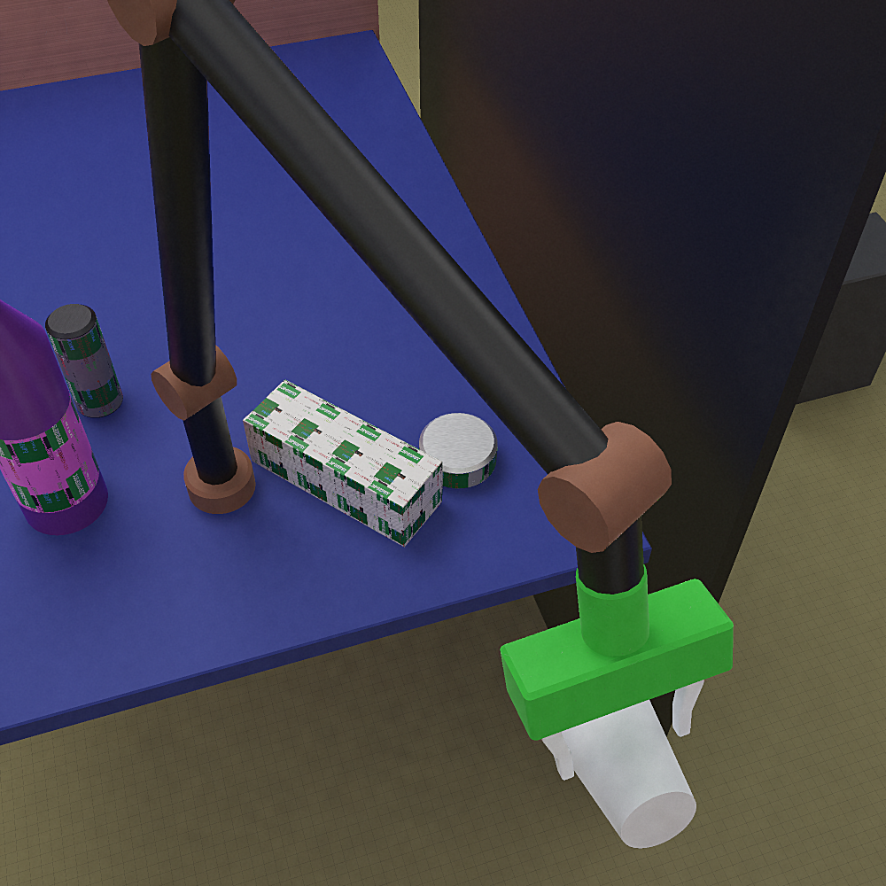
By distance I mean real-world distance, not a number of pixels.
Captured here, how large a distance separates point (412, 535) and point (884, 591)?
4.049ft

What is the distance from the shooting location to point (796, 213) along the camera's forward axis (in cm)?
86.0

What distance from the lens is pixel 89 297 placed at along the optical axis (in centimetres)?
134.6

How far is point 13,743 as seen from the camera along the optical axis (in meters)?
1.790

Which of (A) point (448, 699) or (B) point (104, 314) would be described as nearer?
(B) point (104, 314)

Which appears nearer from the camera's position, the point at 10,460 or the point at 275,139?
the point at 275,139

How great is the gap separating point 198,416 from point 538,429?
1.643 feet

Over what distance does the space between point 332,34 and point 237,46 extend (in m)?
1.198

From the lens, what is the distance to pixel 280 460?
113.7cm

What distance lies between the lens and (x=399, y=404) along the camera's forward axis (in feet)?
4.046

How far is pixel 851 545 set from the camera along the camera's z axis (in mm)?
2051

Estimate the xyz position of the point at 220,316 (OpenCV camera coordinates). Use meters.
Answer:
(-0.276, -0.156, 1.325)

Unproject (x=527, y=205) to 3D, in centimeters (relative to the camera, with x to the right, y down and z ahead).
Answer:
(11.8, -33.0, 148.7)

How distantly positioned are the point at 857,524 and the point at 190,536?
4.737 feet

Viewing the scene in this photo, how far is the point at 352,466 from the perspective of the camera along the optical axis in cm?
108.6

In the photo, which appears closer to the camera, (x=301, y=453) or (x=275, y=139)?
(x=275, y=139)

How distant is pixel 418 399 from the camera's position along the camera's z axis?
123.8 centimetres
